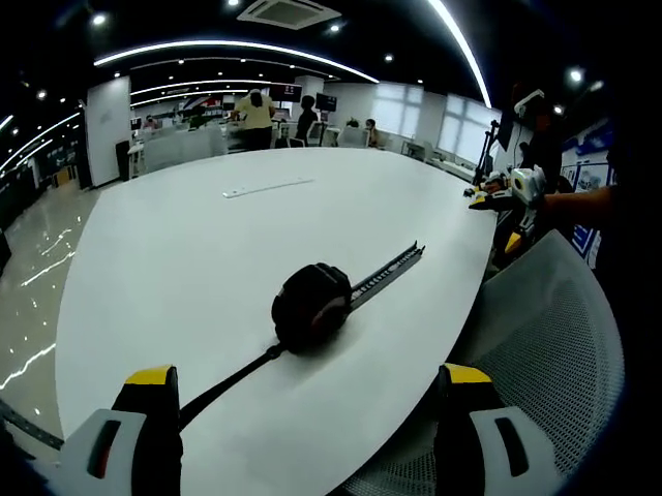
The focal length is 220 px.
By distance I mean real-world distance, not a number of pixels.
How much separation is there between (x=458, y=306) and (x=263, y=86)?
25.804 ft

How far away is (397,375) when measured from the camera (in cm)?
21.3

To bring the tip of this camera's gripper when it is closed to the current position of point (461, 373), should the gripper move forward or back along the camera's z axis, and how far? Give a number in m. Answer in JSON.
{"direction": "back", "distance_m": 0.031}

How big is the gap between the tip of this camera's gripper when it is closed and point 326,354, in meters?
0.121

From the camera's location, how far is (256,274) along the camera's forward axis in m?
0.316

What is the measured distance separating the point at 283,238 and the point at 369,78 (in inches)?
284.64

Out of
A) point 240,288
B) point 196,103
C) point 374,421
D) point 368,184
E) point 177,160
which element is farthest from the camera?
point 196,103

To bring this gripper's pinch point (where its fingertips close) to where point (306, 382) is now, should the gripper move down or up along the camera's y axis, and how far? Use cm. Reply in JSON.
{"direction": "down", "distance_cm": 6.4}

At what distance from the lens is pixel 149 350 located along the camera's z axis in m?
0.189

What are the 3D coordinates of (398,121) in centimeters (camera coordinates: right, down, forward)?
(222.9, -411.7, 514.7)

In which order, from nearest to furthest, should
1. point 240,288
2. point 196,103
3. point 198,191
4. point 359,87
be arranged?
point 240,288 < point 198,191 < point 196,103 < point 359,87

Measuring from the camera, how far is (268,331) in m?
0.245

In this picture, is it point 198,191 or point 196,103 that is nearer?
point 198,191

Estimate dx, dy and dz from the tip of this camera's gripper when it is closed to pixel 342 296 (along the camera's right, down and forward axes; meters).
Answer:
(0.017, -0.026, 0.097)

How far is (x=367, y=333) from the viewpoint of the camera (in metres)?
0.257

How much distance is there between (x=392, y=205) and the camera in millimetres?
587

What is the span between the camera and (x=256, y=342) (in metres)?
0.231

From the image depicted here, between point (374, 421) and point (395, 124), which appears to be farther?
point (395, 124)

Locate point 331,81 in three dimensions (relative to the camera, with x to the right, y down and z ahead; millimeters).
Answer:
(333, -6341, 5724)

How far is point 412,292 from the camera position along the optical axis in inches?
12.49

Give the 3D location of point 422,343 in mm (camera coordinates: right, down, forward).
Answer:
(128, 103, 247)

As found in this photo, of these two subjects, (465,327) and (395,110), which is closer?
(465,327)

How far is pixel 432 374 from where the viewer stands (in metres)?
0.212

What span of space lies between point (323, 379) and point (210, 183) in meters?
0.663

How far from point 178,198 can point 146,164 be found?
75.3 centimetres

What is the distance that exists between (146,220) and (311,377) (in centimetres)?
52.7

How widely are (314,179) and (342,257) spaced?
0.426 m
